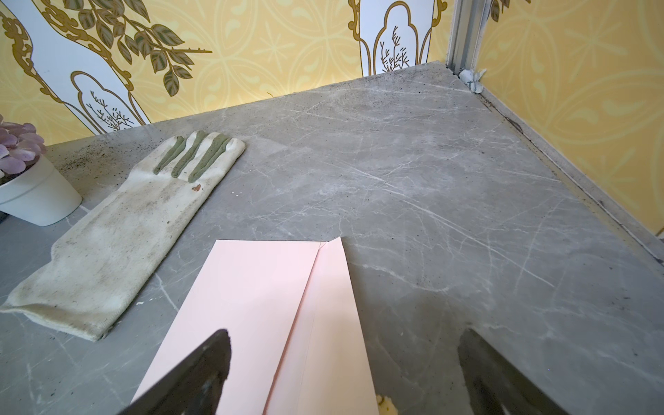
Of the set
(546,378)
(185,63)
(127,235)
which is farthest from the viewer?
(185,63)

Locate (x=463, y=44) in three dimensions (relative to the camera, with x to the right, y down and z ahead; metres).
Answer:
(0.206, -0.255, 0.386)

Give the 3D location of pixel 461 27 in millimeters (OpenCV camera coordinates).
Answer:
(196, -273, 374)

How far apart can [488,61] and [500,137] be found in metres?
0.185

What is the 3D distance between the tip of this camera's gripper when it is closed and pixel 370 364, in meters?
0.067

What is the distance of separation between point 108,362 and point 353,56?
1.533 feet

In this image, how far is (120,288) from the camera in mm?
205

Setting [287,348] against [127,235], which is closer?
[287,348]

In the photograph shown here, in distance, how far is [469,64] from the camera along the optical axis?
40.1 cm

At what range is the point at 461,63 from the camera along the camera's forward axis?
0.402 meters

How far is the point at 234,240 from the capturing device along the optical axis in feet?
0.739

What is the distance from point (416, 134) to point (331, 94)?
0.613 ft

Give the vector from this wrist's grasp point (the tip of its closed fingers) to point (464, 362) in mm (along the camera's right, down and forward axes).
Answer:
(48, 5, -4)

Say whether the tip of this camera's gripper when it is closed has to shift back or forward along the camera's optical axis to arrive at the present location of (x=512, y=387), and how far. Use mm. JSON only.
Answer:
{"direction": "back", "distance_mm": 29}

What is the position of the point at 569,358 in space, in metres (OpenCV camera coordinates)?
(0.132, 0.080, 0.133)

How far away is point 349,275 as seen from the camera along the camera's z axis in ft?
0.611

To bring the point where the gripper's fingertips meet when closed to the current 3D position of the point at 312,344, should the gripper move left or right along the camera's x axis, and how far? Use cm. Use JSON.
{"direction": "left", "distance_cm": 1.9}

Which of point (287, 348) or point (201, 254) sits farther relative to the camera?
point (201, 254)

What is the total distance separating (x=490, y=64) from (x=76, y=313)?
57.8cm

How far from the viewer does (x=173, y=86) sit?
0.434 metres

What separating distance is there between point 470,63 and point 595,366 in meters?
0.424

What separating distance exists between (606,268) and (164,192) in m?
0.413

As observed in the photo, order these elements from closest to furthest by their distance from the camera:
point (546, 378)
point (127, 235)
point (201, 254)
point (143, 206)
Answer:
point (546, 378) < point (201, 254) < point (127, 235) < point (143, 206)

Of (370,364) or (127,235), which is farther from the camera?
(127,235)

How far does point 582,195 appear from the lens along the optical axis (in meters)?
0.207

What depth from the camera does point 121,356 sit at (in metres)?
0.174

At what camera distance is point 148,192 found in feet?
0.916
